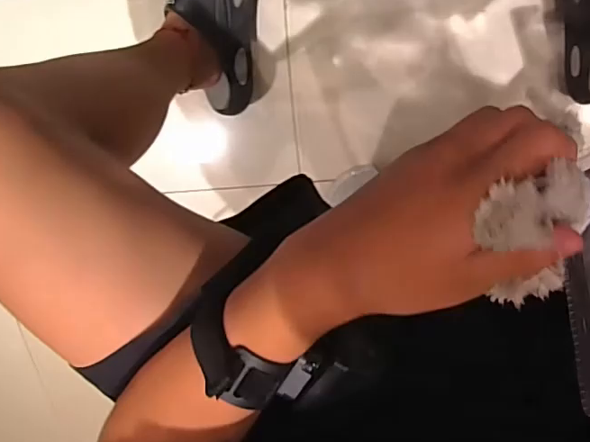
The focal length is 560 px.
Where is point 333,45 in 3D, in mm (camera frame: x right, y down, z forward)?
(45, -231, 714)

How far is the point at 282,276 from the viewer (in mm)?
260

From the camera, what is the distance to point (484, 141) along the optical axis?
234mm

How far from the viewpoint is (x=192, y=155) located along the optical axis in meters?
0.772

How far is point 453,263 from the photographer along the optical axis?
0.749 feet

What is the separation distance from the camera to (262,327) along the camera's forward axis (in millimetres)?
263

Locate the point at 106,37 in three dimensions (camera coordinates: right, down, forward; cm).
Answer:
(-28.6, -24.7, 74.3)

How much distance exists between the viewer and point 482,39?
2.222 feet

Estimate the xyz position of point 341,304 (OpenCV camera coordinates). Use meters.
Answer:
(0.020, 0.038, 0.251)

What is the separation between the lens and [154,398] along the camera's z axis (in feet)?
0.997

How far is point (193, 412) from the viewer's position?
0.296 metres

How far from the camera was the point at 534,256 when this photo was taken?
0.702 feet
